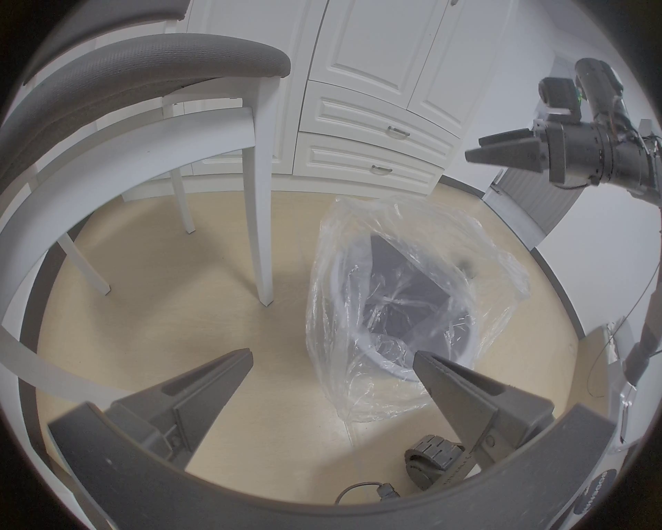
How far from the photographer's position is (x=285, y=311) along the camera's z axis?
41.5cm

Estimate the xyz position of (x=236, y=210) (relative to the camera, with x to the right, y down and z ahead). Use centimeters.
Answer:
(-34.9, -20.1, 59.5)

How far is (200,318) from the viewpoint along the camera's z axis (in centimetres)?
34.6

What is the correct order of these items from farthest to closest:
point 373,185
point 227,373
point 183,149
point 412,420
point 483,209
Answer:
point 483,209, point 373,185, point 412,420, point 183,149, point 227,373

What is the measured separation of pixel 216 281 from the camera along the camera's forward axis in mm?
413

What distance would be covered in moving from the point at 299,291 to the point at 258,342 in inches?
6.42

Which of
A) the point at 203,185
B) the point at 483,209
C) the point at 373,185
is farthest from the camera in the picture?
the point at 483,209

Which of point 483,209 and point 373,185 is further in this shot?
point 483,209

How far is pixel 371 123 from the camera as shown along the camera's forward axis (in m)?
0.560

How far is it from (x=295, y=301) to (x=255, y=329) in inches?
4.62

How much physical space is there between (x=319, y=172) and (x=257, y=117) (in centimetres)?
62.7

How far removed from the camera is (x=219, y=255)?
46.5 cm

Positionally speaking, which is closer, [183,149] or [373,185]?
[183,149]

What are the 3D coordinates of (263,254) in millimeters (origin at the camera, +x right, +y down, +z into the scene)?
(-108, -18, 278)

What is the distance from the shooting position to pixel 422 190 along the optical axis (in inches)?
35.47

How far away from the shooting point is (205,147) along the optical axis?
10.9cm

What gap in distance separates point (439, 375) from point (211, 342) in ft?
1.367

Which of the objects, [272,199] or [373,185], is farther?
[373,185]

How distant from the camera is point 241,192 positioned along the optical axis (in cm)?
67.4

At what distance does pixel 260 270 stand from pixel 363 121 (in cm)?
65.3

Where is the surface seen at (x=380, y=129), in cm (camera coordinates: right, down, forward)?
(19.8, -53.9, 58.8)

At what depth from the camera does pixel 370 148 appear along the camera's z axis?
65.3 centimetres
